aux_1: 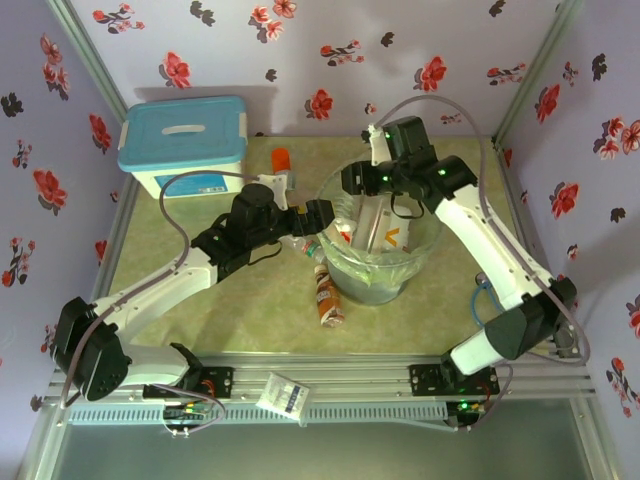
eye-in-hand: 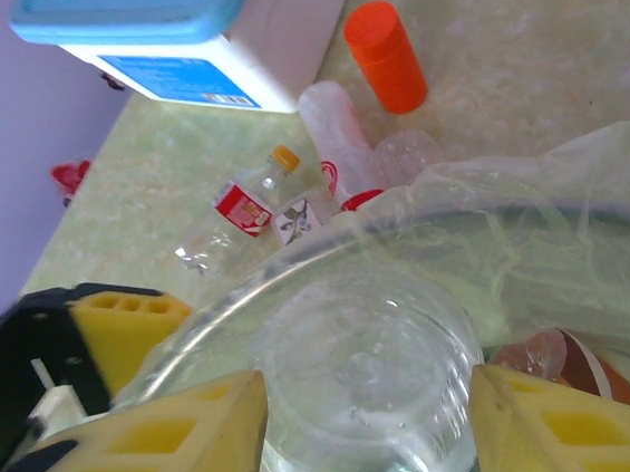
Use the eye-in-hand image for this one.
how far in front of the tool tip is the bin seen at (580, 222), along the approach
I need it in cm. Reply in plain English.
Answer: Counting only the direction the gripper points, the bin seen at (580, 222) is ahead of the jaw tips by 1.9 cm.
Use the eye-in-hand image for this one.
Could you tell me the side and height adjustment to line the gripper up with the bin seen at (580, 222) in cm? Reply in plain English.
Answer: Getting the TCP in line with the bin seen at (580, 222) takes 4.8 cm right and 3.0 cm up.
